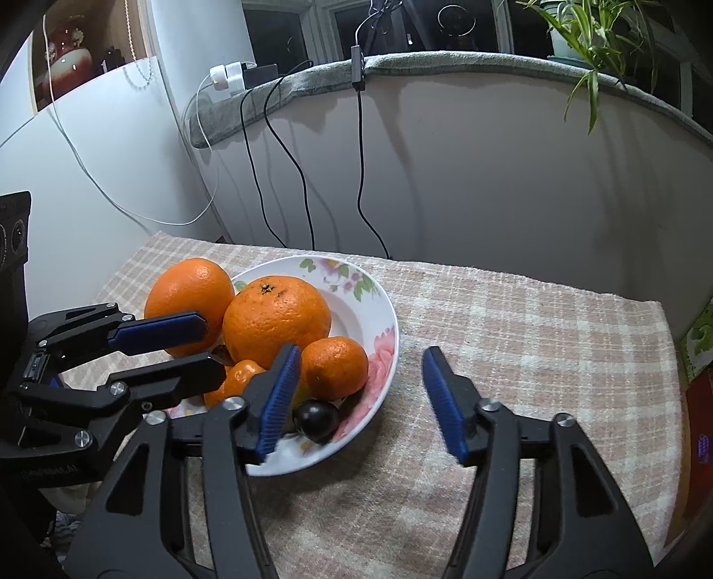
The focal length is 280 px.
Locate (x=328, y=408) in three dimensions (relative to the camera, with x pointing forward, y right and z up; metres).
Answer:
(0.127, -0.015, -0.064)

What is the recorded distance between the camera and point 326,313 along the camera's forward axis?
0.177 m

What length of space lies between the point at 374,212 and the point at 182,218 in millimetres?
450

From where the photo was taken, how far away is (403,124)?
12.70 inches

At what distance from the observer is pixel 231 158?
0.476 metres

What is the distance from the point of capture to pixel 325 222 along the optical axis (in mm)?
506

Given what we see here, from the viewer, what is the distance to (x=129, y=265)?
393mm

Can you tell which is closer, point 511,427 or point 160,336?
point 511,427

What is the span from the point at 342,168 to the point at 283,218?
0.192 meters

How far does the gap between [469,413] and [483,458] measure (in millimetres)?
16

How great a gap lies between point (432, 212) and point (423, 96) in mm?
179

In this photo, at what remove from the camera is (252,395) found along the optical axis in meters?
0.081

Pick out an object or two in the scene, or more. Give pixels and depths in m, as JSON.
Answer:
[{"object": "dark fruit", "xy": [317, 419], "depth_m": 0.121}]

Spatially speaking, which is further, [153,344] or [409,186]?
[409,186]

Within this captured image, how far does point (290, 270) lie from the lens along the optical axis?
23.3 centimetres

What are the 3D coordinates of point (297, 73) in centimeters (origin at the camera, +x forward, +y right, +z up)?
(31.5, -9.1, 30.9)

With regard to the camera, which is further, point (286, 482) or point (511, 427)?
point (286, 482)

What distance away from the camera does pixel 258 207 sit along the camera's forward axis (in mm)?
549
